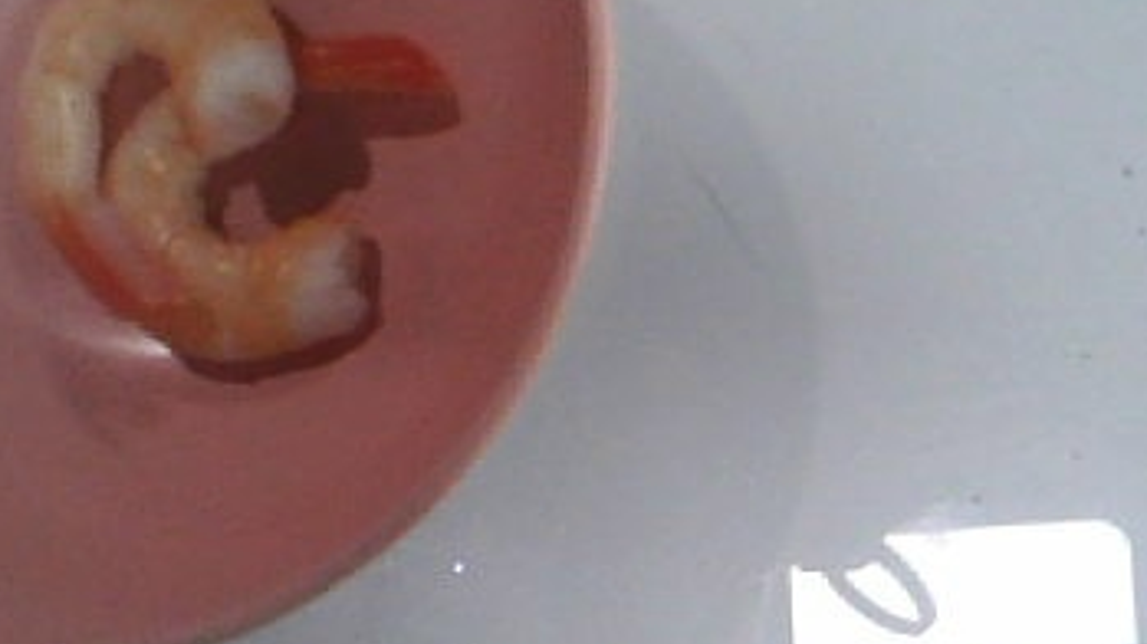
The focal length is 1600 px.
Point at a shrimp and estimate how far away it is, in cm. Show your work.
Position in the image: (175, 1)
Edges: (128, 317), (285, 17)
Apparent size = sqrt((285 - 128)^2 + (317 - 17)^2) = 339 px
Physical size: about 4.6 cm
Depth = focal length * physical size / apparent size = 1600 * 4.6 / 339 = 21.7 cm
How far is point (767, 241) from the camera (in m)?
0.238
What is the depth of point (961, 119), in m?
0.239
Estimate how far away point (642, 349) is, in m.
0.238
